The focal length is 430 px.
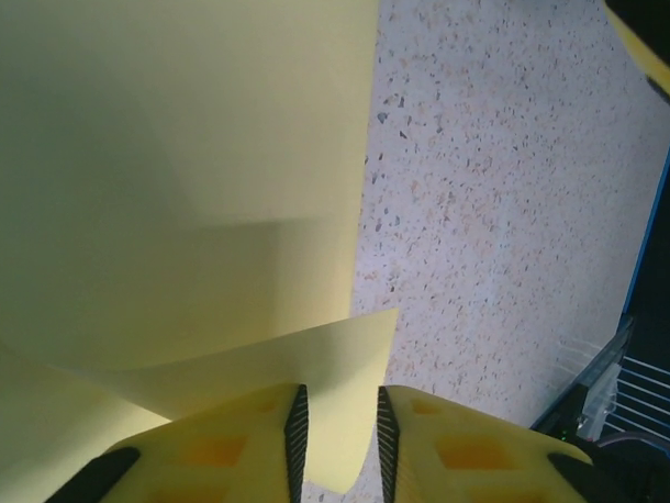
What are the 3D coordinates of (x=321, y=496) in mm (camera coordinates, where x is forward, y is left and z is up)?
(160, 5, -92)

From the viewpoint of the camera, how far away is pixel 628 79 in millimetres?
292

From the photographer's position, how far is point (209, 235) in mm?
99

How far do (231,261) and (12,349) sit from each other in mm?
46

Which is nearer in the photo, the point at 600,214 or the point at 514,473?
the point at 514,473

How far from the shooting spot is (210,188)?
9.6 centimetres

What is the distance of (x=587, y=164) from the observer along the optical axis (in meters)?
0.28

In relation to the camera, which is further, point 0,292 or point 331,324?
point 331,324

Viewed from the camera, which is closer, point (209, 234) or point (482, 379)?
point (209, 234)

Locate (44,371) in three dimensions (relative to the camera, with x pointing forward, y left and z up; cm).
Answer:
(8.1, 5.6, -2.3)

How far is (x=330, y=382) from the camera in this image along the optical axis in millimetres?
139

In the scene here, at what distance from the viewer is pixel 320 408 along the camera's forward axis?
0.453 feet

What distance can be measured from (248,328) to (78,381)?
1.61 inches

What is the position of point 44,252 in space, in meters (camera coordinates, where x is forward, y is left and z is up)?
(0.076, 0.052, 0.000)

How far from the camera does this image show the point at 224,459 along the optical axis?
6.6cm

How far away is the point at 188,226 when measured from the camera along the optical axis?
95 mm

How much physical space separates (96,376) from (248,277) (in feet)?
0.13

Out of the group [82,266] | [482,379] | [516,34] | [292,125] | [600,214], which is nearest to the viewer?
[82,266]

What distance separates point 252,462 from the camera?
62 mm

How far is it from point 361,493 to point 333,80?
0.16 m

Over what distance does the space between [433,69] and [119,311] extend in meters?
0.12

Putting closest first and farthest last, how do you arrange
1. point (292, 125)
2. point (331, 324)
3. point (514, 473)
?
point (514, 473) → point (292, 125) → point (331, 324)

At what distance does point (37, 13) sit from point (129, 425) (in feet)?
0.27
